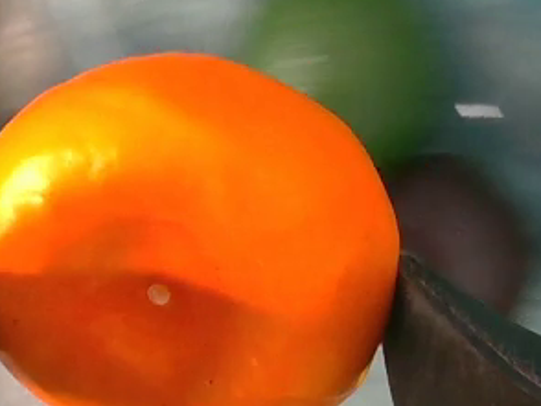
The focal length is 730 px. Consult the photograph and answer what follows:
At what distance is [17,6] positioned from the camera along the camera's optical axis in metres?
0.35

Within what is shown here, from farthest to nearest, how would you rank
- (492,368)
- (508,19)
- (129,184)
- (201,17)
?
(201,17) → (508,19) → (129,184) → (492,368)

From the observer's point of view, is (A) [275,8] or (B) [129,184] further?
(A) [275,8]

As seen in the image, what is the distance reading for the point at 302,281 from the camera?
11.9 centimetres

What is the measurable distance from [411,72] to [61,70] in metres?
0.19

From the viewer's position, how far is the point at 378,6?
0.22 m

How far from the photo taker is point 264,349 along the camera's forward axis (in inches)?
4.78

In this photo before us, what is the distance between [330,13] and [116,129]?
0.12m

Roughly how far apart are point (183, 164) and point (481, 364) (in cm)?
5.3

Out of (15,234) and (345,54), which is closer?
(15,234)

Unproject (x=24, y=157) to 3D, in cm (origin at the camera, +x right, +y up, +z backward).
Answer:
(-4.1, 0.8, -11.8)

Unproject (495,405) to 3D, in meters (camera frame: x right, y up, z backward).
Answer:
(0.028, -0.025, -0.092)

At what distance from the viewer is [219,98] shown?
0.12 meters

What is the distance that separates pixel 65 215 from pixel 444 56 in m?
0.18

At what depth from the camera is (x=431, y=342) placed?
0.12m

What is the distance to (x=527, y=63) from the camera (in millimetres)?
251

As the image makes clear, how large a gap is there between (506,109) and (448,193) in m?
0.05

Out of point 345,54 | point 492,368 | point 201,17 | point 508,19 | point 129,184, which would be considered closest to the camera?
point 492,368

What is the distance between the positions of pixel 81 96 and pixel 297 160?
0.04 metres

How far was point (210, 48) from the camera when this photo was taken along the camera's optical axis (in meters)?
0.30

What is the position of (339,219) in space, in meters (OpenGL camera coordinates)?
(0.011, -0.003, -0.121)

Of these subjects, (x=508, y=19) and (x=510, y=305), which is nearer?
(x=510, y=305)

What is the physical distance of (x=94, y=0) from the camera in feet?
1.07
